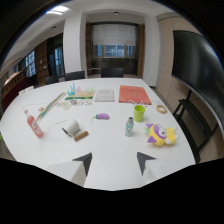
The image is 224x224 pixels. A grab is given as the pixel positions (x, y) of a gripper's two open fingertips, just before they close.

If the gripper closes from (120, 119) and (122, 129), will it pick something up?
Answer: No

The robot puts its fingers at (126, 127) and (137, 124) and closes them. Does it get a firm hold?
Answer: No

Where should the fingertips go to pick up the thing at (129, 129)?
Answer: [[124, 123], [135, 121]]

